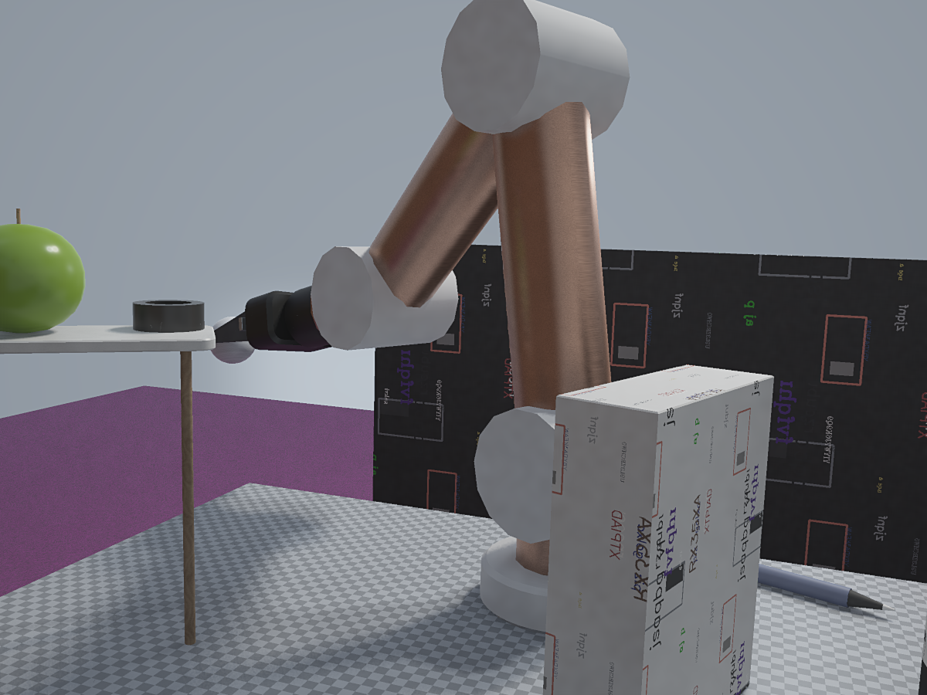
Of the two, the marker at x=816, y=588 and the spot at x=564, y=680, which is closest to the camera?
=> the spot at x=564, y=680
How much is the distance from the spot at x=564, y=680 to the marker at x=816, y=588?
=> 33.2 cm
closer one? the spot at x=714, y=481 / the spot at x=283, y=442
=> the spot at x=714, y=481
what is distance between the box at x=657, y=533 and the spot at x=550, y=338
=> 23.0 cm
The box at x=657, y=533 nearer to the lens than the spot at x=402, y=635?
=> yes
